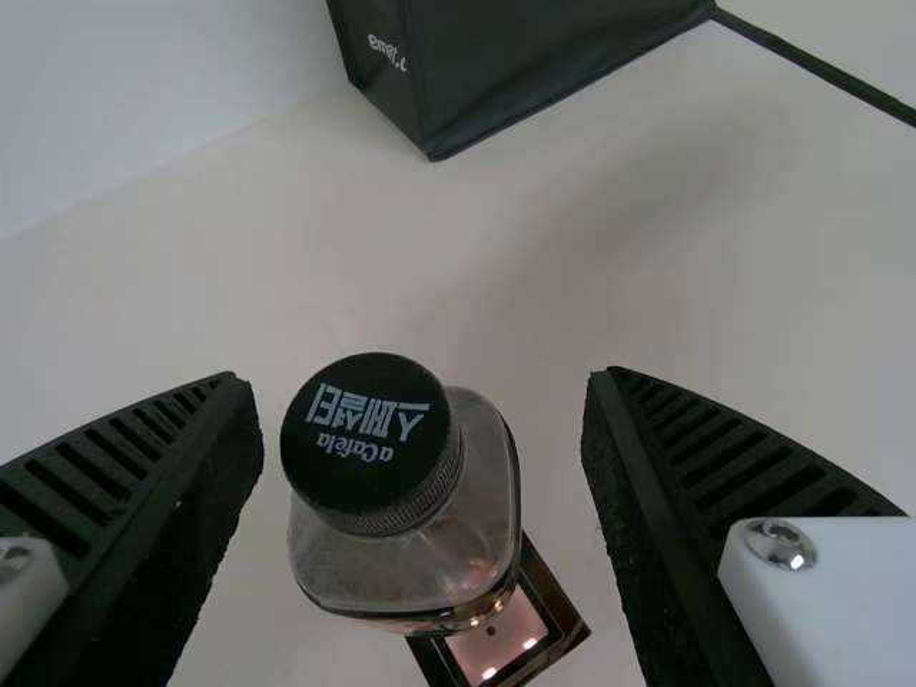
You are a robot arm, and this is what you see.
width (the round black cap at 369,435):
3.8 cm
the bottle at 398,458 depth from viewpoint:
11.9 cm
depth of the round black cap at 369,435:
12.1 cm
